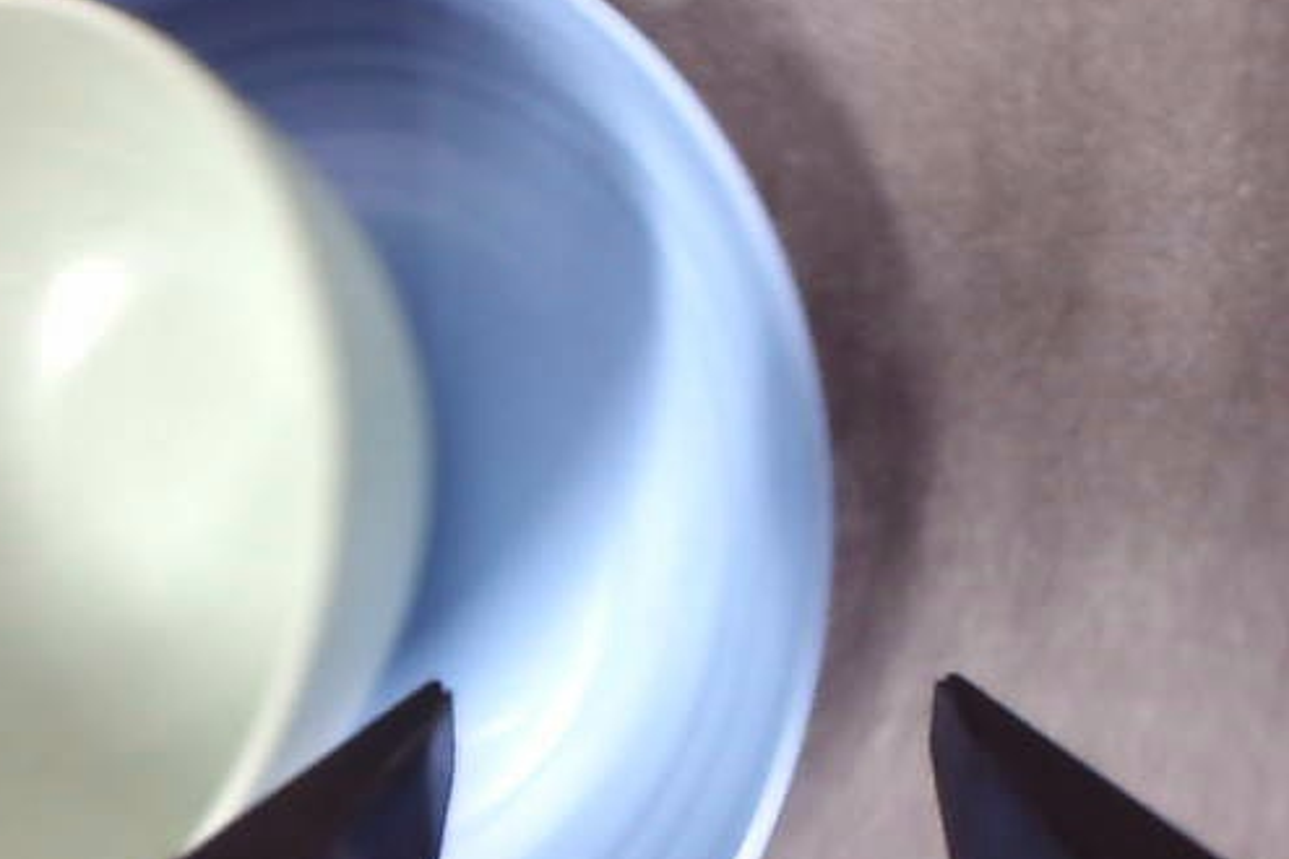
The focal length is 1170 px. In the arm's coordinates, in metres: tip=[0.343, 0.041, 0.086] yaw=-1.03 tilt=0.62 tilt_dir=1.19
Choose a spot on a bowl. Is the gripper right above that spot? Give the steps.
Bowl: pixel (136, 446)
Going straight down, the gripper lands at: (802, 686)
Error right in the picture ≈ -0.136 m
Error up in the picture ≈ 0.037 m
Picture right, in the arm's axes = (cos(yaw), sin(yaw)) = (cos(-1.03), sin(-1.03)) = (0.515, -0.857)
Picture up, in the arm's axes = (-sin(yaw), cos(yaw)) = (0.857, 0.515)
Move = error right × picture right + error up × picture up = -0.136 × (0.515, -0.857) + 0.037 × (0.857, 0.515) = (-0.038, 0.136) m
Target = tip + move = (0.343, 0.041) + (-0.038, 0.136) = (0.305, 0.177) m
Length of the move = √((-0.038)² + 0.136²) = 0.141 m
Lined up (within 0.02 m)? 0.141 ≥ 0.02, so no
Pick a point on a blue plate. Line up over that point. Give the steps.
Blue plate: pixel (623, 607)
Going straight down, the gripper lands at: (802, 686)
Error right in the picture ≈ -0.036 m
Error up in the picture ≈ 0.009 m
Picture right, in the arm's axes = (cos(yaw), sin(yaw)) = (cos(-1.03), sin(-1.03)) = (0.515, -0.857)
Picture up, in the arm's axes = (-sin(yaw), cos(yaw)) = (0.857, 0.515)
Move = error right × picture right + error up × picture up = -0.036 × (0.515, -0.857) + 0.009 × (0.857, 0.515) = (-0.011, 0.035) m
Target = tip + move = (0.343, 0.041) + (-0.011, 0.035) = (0.332, 0.076) m
Length of the move = √((-0.011)² + 0.035²) = 0.037 m
Lined up already (within 0.02 m)? 0.037 ≥ 0.02, so no
